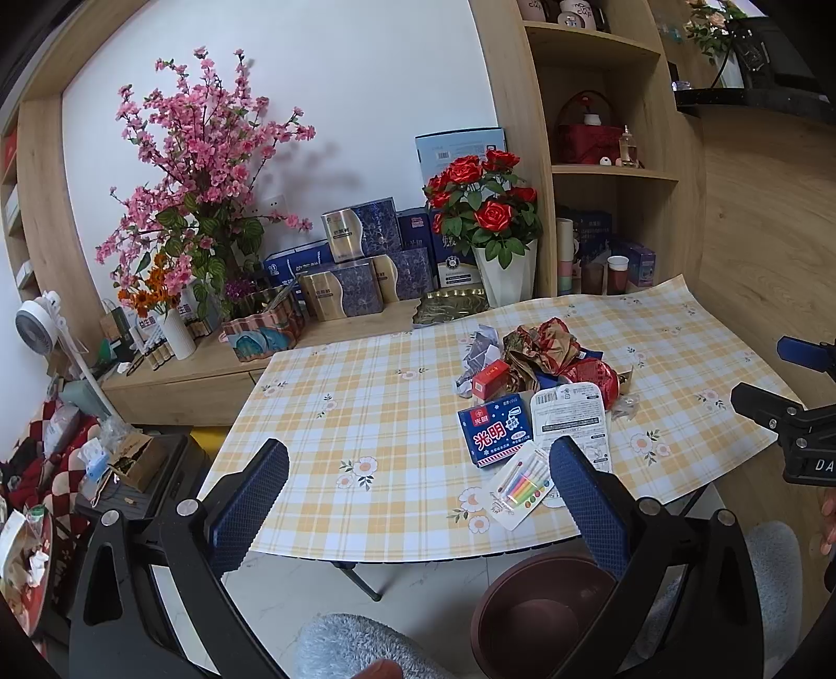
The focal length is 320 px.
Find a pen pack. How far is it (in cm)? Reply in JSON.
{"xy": [523, 483], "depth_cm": 36.7}
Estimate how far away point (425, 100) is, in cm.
81.3
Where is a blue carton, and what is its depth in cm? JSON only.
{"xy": [491, 429], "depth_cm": 41.1}
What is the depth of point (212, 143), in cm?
74.3
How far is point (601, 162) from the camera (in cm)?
71.4
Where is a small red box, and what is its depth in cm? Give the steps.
Location: (490, 379)
Opposite edges: (474, 396), (508, 365)
Apparent span = √((508 − 474)² + (396 − 365)²) = 46 px
Actual span ≈ 6.7 cm
Distance from the camera = focal length × actual span / apparent span = 320 × 6.7 / 46 = 46.6 cm
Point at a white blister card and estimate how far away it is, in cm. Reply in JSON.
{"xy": [572, 418], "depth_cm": 39.9}
